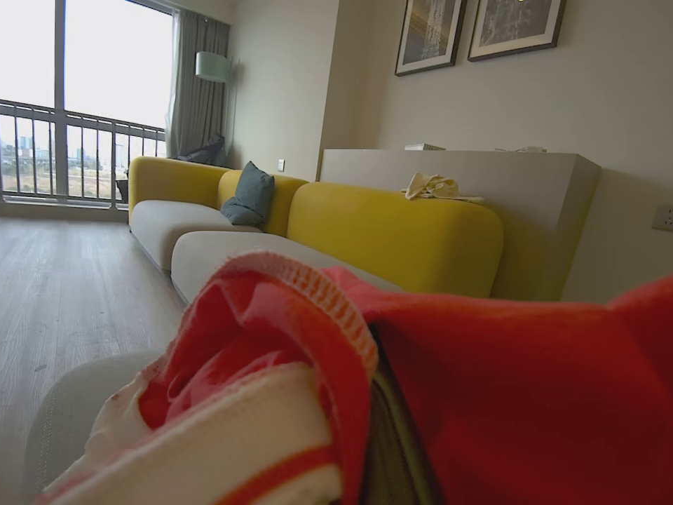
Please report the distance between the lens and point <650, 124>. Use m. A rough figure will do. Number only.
1.11
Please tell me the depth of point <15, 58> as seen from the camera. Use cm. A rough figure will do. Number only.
260
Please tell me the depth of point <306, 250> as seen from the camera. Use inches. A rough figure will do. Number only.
57
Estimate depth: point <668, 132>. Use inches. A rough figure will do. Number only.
42
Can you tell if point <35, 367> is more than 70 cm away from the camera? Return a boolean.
True
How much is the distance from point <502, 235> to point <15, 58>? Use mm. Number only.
3690
